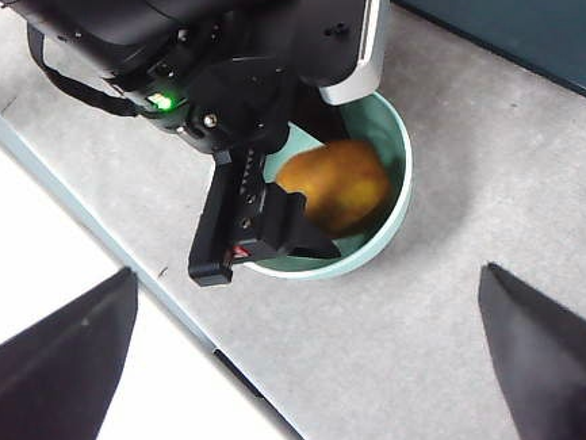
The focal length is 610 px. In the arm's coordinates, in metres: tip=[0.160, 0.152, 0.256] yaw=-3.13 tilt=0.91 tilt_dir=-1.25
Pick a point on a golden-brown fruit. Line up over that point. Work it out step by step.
Golden-brown fruit: pixel (341, 178)
Going straight down, the gripper lands at: (470, 391)
Gap right in the image ~ -0.048 m
Gap up in the image ~ 0.102 m
Image right, in the arm's axes = (cos(yaw), sin(yaw)) = (cos(-3.13), sin(-3.13)) = (-1.000, -0.012)
Image up, in the arm's axes = (-sin(yaw), cos(yaw)) = (0.012, -1.000)
Move = gap right * image right + gap up * image up = -0.048 * (-1.000, -0.012) + 0.102 * (0.012, -1.000) = (0.049, -0.101) m
Target = tip + move = (0.160, 0.152) + (0.049, -0.101) = (0.209, 0.051) m
Distance to move = sqrt(0.049**2 + (-0.101)**2) = 0.112 m
Lined up already (within 0.02 m)? 0.112 >= 0.02, so no
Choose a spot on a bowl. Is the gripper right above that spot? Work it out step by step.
Bowl: pixel (371, 119)
Going straight down, the gripper lands at: (470, 391)
Gap right in the image ~ -0.032 m
Gap up in the image ~ 0.139 m
Image right, in the arm's axes = (cos(yaw), sin(yaw)) = (cos(-3.13), sin(-3.13)) = (-1.000, -0.012)
Image up, in the arm's axes = (-sin(yaw), cos(yaw)) = (0.012, -1.000)
Move = gap right * image right + gap up * image up = -0.032 * (-1.000, -0.012) + 0.139 * (0.012, -1.000) = (0.034, -0.139) m
Target = tip + move = (0.160, 0.152) + (0.034, -0.139) = (0.194, 0.013) m
Distance to move = sqrt(0.034**2 + (-0.139)**2) = 0.143 m
Lined up (within 0.02 m)? 0.143 >= 0.02, so no
